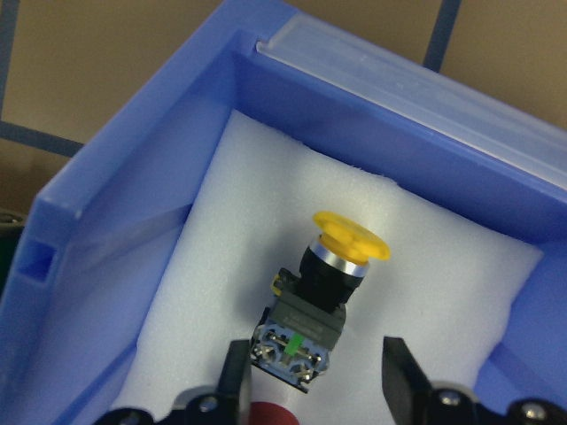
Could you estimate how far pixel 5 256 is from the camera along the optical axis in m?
0.187

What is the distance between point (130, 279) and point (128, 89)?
4.45 inches

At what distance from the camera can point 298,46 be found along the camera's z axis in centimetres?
17.4

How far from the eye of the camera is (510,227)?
0.696 feet

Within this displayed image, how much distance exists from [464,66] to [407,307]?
0.453 ft

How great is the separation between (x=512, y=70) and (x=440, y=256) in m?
0.112

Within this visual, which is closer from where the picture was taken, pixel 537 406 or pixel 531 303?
pixel 537 406

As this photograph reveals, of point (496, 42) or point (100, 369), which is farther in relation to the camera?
point (496, 42)

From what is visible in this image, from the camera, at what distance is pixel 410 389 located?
0.392ft

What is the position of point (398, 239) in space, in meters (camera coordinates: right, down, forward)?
(0.058, 0.016, 0.218)

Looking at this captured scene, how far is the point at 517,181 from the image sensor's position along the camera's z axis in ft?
0.575

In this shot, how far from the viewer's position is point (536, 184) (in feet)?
0.570

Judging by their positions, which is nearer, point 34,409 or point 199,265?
point 34,409

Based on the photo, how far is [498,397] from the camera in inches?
8.13

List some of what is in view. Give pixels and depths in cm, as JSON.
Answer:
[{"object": "yellow button", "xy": [323, 305], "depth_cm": 19.2}]

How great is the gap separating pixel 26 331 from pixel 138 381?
0.138m

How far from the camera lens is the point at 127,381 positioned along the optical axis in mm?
235

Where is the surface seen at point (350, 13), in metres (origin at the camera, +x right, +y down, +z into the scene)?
(0.034, -0.108, 0.225)
